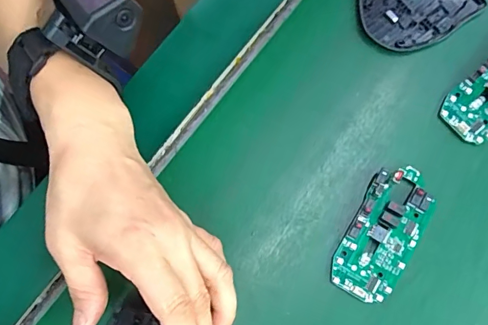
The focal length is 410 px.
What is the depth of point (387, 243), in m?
0.276
